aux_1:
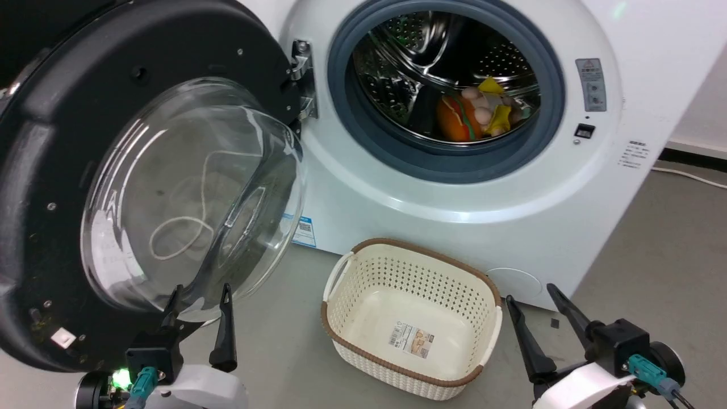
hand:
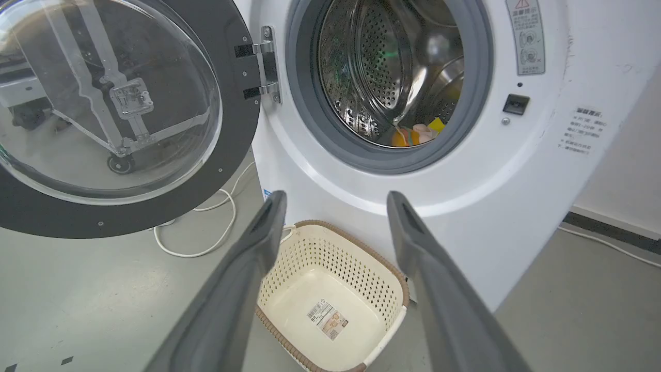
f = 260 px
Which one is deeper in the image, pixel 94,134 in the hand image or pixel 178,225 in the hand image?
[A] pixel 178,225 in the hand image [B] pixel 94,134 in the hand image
A
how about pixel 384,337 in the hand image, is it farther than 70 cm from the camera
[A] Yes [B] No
B
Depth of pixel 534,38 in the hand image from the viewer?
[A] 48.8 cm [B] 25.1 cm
B
